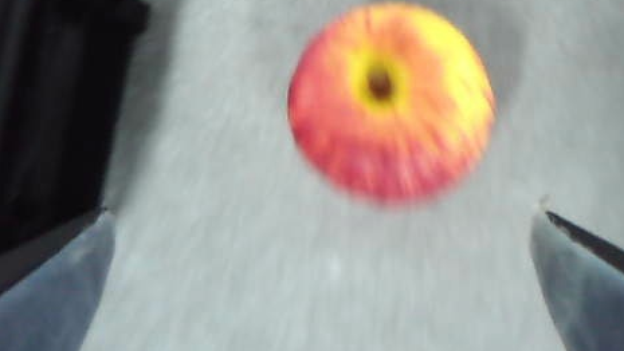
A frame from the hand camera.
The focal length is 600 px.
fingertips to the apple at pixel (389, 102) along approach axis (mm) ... 74
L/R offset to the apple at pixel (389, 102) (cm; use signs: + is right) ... +2
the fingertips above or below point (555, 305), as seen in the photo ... above
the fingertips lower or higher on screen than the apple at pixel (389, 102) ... lower
